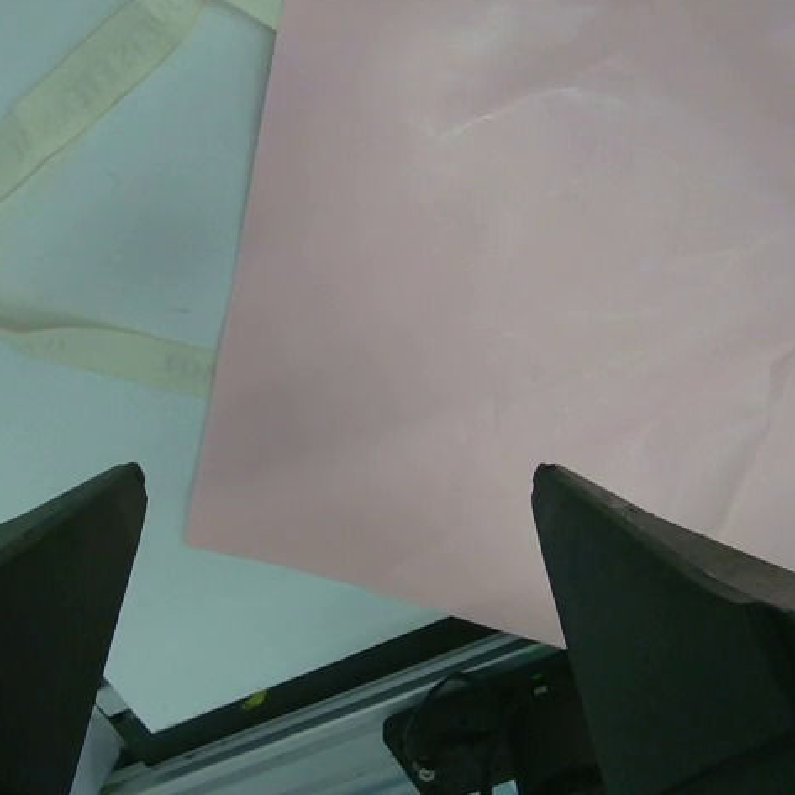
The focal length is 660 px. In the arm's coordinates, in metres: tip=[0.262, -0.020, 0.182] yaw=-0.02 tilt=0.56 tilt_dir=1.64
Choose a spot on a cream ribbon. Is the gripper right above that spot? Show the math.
Cream ribbon: pixel (147, 29)
Spot straight below the gripper: (363, 322)
Error right in the image ≈ -0.088 m
Error up in the image ≈ 0.123 m
Image right, in the arm's axes = (cos(yaw), sin(yaw)) = (cos(-0.02), sin(-0.02)) = (1.000, -0.020)
Image up, in the arm's axes = (-sin(yaw), cos(yaw)) = (0.020, 1.000)
Move = error right * image right + error up * image up = -0.088 * (1.000, -0.020) + 0.123 * (0.020, 1.000) = (-0.086, 0.125) m
Goal = tip + move = (0.262, -0.020) + (-0.086, 0.125) = (0.176, 0.105) m
Length of the move = sqrt((-0.086)^2 + 0.125^2) = 0.152 m
Lined up (within 0.02 m)? 0.152 >= 0.02, so no
